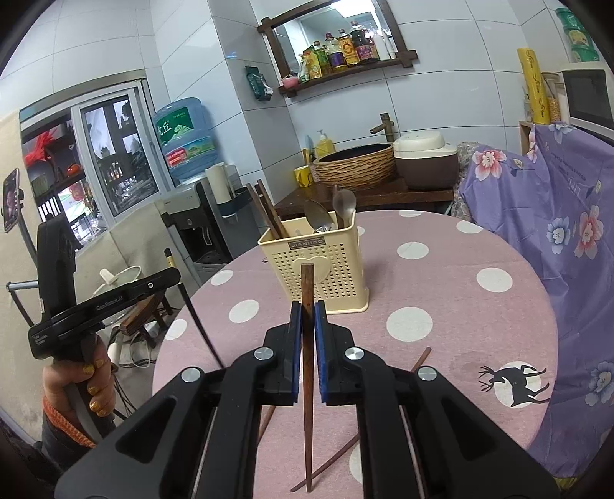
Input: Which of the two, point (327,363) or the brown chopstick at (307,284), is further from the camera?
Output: It would be the brown chopstick at (307,284).
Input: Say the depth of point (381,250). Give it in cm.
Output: 51.4 centimetres, roughly.
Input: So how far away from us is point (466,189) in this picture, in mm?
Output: The depth is 651 millimetres.
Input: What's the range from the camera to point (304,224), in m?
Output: Depth: 0.388 metres.
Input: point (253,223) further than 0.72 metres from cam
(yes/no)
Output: yes
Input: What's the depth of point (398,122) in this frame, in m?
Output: Point (398,122) sits about 1.029 metres away.
